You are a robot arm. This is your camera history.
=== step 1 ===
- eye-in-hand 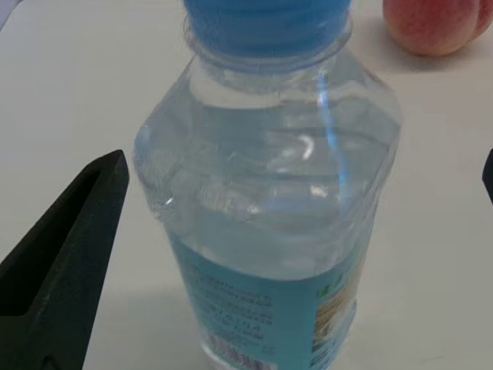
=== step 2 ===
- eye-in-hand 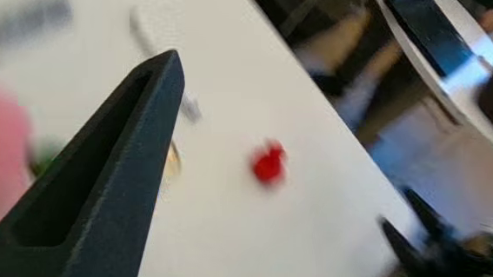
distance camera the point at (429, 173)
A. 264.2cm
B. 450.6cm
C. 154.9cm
A.
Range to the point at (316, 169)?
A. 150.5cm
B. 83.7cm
B.
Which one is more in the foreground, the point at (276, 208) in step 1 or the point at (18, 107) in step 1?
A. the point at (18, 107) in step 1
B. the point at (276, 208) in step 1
B.
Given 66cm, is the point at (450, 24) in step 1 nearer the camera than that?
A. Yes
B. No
A.
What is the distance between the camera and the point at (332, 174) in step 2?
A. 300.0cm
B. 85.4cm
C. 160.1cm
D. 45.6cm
B.
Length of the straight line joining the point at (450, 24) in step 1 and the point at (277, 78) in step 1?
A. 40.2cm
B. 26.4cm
B.
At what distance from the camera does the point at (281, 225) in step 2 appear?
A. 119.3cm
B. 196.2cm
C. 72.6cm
C.
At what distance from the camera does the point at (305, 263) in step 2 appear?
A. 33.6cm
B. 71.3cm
B.
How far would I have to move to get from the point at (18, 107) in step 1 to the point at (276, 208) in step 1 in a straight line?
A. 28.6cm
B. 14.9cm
A.
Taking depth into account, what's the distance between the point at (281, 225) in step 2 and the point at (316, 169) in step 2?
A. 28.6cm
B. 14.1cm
B.
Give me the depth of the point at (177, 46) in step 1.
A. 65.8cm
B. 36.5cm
B.
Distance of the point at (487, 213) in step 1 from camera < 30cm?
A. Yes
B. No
A.
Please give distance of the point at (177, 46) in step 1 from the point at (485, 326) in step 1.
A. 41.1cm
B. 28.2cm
B.
